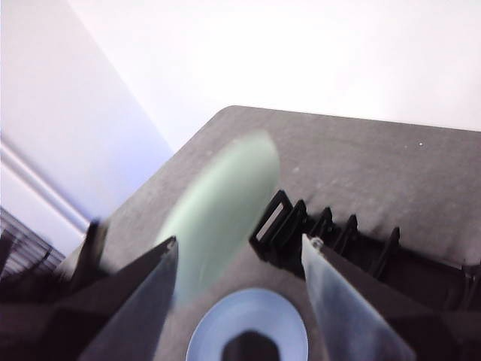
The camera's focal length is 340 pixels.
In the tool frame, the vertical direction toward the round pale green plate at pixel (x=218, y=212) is down.
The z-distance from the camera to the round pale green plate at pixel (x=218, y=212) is 12.6 in.
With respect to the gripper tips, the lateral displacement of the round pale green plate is 1.1 in left.
